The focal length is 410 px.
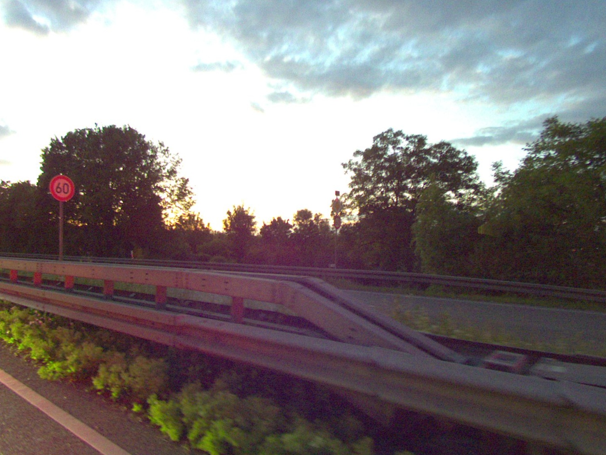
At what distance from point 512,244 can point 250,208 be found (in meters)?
29.1

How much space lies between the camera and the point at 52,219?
121 feet

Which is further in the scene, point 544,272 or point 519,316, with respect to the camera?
point 544,272

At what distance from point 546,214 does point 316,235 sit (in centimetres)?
2078

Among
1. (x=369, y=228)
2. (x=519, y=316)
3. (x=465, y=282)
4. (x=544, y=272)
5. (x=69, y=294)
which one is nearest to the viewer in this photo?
(x=69, y=294)

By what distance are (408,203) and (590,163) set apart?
1791cm

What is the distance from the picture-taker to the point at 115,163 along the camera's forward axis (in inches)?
1190

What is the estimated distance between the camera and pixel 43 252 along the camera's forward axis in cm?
4230

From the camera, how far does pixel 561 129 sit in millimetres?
15108

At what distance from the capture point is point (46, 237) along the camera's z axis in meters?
41.9

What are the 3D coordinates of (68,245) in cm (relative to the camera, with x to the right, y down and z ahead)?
(-2273, 167, 3787)

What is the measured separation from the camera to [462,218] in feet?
61.2

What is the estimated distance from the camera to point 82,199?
30.0m

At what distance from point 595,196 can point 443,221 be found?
554cm

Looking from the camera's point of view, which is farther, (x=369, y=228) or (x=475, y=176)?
(x=475, y=176)

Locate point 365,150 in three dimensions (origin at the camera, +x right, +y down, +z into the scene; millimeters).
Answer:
(5627, -6754, 37853)

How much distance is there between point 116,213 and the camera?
3403cm

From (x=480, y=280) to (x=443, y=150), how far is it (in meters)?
18.9

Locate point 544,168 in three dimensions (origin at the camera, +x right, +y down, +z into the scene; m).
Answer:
(9.91, -2.34, 17.96)

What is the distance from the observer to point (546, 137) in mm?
17349

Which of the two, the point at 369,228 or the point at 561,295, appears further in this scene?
the point at 369,228

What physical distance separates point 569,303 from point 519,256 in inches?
158

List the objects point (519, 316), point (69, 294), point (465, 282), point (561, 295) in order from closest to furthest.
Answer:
point (69, 294)
point (519, 316)
point (561, 295)
point (465, 282)
